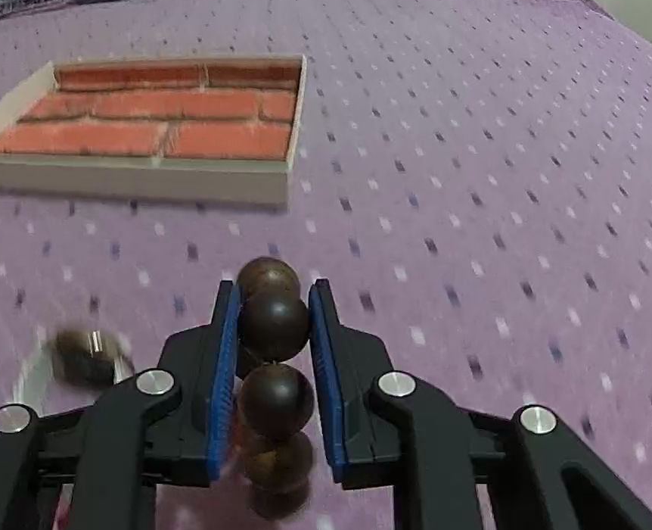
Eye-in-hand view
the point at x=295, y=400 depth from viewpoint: 11.0cm
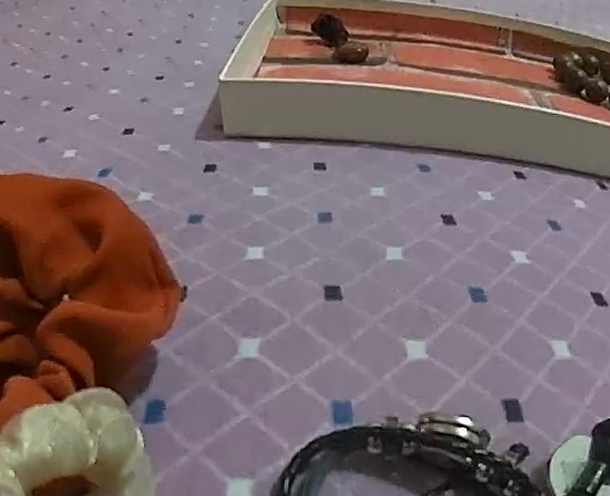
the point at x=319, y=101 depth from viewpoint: 29.0cm
